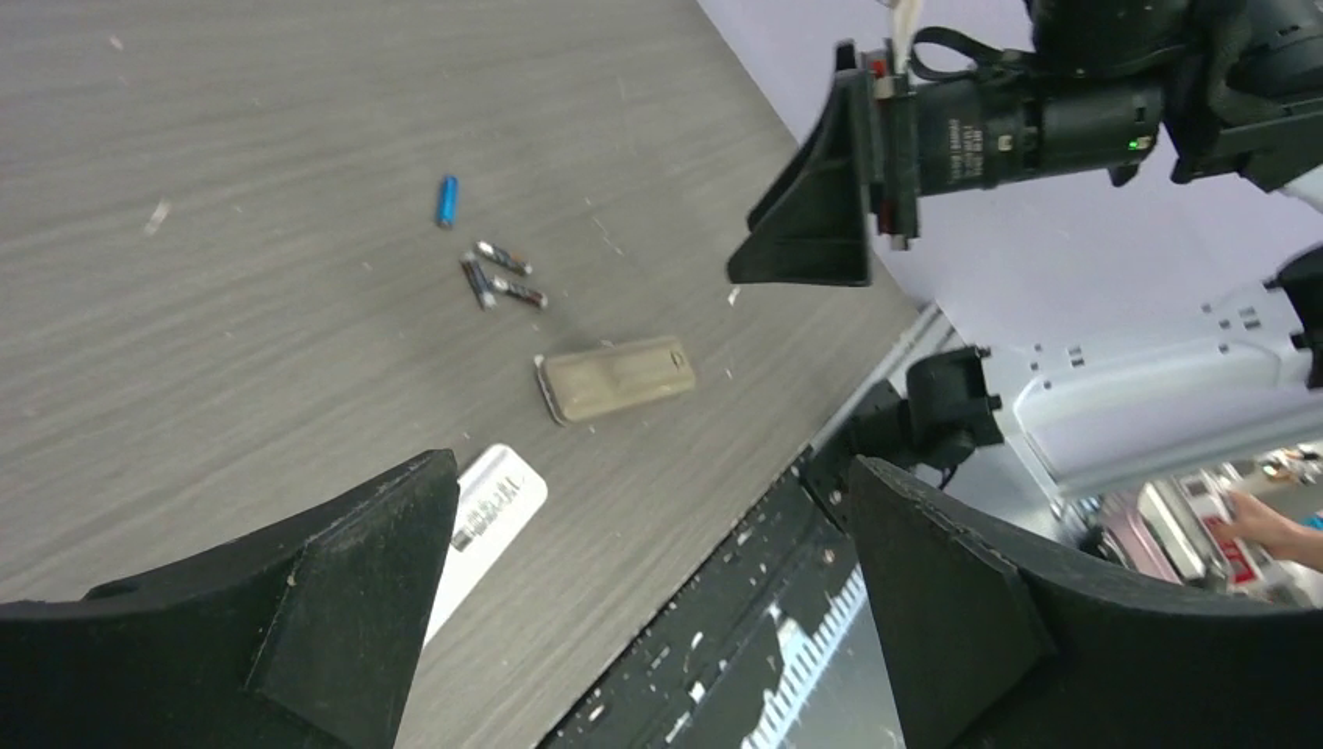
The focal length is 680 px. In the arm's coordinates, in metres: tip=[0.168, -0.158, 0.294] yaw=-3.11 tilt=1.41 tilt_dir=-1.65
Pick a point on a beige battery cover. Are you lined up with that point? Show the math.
Beige battery cover: pixel (604, 381)
Where the gripper would land if it went straight down: (359, 628)
Gap right in the image ≈ 0.132 m
Gap up in the image ≈ 0.181 m
Image right, in the arm's axes = (cos(yaw), sin(yaw)) = (cos(-3.11), sin(-3.11)) = (-1.000, -0.032)
Image up, in the arm's axes = (-sin(yaw), cos(yaw)) = (0.032, -1.000)
Move = gap right × image right + gap up × image up = 0.132 × (-1.000, -0.032) + 0.181 × (0.032, -1.000) = (-0.126, -0.185) m
New position = tip + move = (0.168, -0.158) + (-0.126, -0.185) = (0.042, -0.343) m
Length of the move = √((-0.126)² + (-0.185)²) = 0.224 m
Lined up (within 0.02 m)? 0.224 ≥ 0.02, so no
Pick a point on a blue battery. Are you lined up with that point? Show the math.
Blue battery: pixel (448, 195)
Where the gripper would land if it went straight down: (359, 628)
Gap right in the image ≈ -0.001 m
Gap up in the image ≈ 0.299 m
Image right, in the arm's axes = (cos(yaw), sin(yaw)) = (cos(-3.11), sin(-3.11)) = (-1.000, -0.032)
Image up, in the arm's axes = (-sin(yaw), cos(yaw)) = (0.032, -1.000)
Move = gap right × image right + gap up × image up = -0.001 × (-1.000, -0.032) + 0.299 × (0.032, -1.000) = (0.011, -0.299) m
New position = tip + move = (0.168, -0.158) + (0.011, -0.299) = (0.179, -0.457) m
Length of the move = √(0.011² + (-0.299)²) = 0.299 m
Lined up (within 0.02 m)? 0.299 ≥ 0.02, so no
